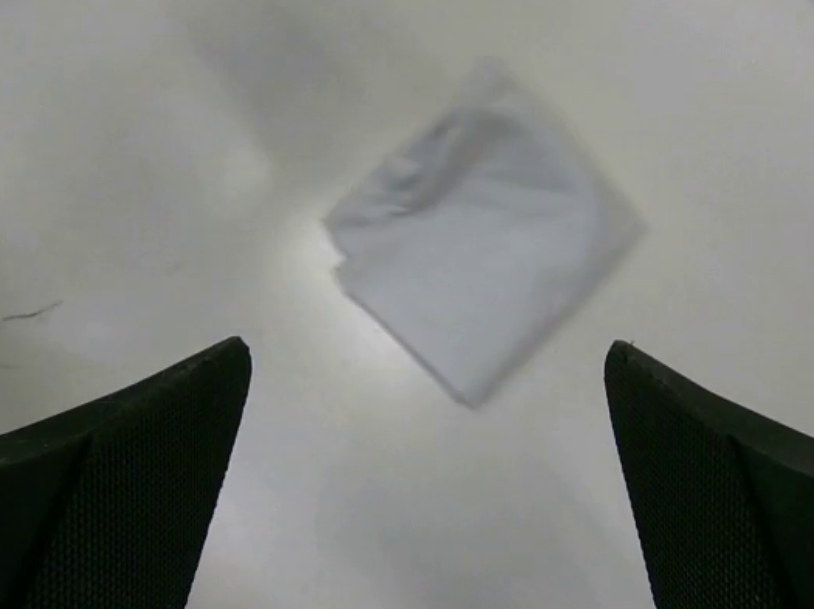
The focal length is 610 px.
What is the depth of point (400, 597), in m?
0.388
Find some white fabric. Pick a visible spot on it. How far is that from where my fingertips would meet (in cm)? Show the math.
Where the fingertips would meet: pixel (425, 352), depth ~ 14.9 cm
White fabric: pixel (486, 228), depth ~ 43.0 cm
Forward = object depth - fingertip depth = 43.0 - 14.9 = 28.1 cm
Right of the fingertips ~ 3.2 cm
Down from the fingertips ~ -5.1 cm
Straight-line distance = sqrt(forward**2 + right**2 + down**2) = sqrt(28.1**2 + 3.2**2 + (-5.1)**2) = 28.7 cm
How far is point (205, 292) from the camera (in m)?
0.421
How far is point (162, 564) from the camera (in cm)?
10.4
